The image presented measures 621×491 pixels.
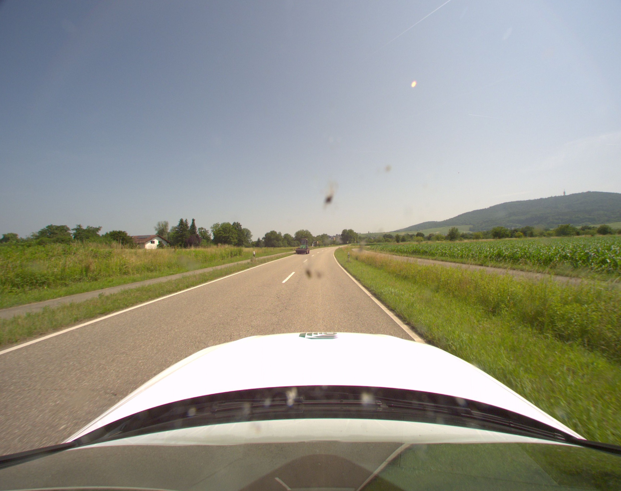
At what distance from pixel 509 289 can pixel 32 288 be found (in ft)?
49.9

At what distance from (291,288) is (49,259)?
1118 cm

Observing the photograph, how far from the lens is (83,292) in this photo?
9.00m

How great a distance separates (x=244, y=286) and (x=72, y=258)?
29.0 feet

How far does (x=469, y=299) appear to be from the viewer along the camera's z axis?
5581mm

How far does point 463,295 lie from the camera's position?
238 inches

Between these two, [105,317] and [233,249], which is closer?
[105,317]

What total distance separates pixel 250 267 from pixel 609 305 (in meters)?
15.4

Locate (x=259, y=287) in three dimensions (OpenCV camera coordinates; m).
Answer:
(-2.06, 1.60, 8.68)

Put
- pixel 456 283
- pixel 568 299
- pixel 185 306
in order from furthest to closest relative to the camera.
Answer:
pixel 456 283, pixel 185 306, pixel 568 299

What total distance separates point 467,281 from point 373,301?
8.09ft

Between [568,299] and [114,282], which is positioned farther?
[114,282]

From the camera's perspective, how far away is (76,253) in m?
11.9

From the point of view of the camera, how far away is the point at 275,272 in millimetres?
13664

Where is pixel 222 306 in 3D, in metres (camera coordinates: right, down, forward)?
(-2.39, 1.57, 5.99)

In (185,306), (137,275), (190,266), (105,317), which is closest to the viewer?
(105,317)

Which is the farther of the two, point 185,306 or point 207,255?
point 207,255

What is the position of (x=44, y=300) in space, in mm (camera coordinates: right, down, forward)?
(-8987, 1845, 7713)

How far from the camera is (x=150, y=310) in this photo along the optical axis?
5.54m

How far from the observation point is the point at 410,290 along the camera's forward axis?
714cm

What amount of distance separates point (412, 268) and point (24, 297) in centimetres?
1409

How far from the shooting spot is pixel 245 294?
740 cm

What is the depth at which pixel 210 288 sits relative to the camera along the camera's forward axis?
8447mm
